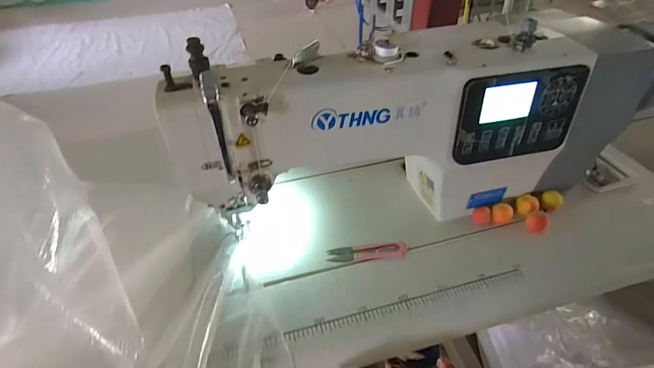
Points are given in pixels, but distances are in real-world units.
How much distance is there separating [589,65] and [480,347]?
0.880m

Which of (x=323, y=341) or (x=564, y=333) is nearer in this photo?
(x=323, y=341)

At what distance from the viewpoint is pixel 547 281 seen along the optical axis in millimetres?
430

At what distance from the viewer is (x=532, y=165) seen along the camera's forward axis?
496 mm

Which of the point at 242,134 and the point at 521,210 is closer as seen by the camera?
the point at 242,134

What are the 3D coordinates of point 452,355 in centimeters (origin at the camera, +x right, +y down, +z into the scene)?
(33.9, 46.5, 101.7)

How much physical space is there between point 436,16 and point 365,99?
766 mm

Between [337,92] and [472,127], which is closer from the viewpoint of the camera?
[337,92]

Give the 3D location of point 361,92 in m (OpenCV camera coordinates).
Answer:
(0.035, -0.092, 0.380)

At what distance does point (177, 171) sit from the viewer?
1.240ft

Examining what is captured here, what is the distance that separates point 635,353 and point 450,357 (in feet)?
1.327

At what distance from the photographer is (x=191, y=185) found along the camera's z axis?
394 millimetres

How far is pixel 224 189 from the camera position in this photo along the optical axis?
420 millimetres

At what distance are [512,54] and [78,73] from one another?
2.712 m

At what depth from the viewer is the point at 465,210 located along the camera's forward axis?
51.8 centimetres

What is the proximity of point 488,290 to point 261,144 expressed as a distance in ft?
1.026

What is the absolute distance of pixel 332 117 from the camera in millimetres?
382

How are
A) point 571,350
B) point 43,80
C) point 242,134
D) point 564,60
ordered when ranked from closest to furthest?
point 242,134, point 564,60, point 571,350, point 43,80

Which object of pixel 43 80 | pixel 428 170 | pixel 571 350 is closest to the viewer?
pixel 428 170

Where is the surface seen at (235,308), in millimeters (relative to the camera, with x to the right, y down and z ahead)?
(-104, 143, 426)

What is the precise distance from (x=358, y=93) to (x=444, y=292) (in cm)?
25.0

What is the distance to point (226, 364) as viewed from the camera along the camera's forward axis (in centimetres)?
39.0

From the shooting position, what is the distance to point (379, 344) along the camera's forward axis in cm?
41.6
